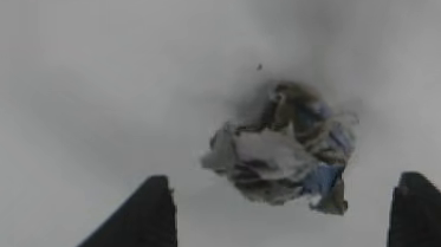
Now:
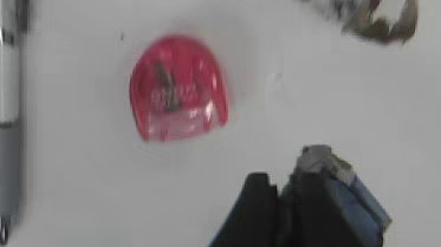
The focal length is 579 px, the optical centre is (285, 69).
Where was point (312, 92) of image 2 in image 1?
out of view
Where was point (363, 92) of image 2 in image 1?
out of view
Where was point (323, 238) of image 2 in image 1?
on the gripper
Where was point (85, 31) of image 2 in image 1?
out of view
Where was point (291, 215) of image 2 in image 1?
on the gripper
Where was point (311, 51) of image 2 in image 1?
out of view
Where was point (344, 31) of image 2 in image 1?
out of view
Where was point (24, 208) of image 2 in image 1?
out of view
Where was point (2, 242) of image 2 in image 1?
out of view
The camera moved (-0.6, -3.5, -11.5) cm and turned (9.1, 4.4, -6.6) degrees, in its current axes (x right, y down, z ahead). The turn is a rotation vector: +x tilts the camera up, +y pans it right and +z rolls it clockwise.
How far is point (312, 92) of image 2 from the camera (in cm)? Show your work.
Match in image 1: out of view, so can't triangulate
Depth ≈ 25.5 cm
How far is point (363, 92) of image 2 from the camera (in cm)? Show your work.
Match in image 1: out of view, so can't triangulate
Depth ≈ 25.6 cm
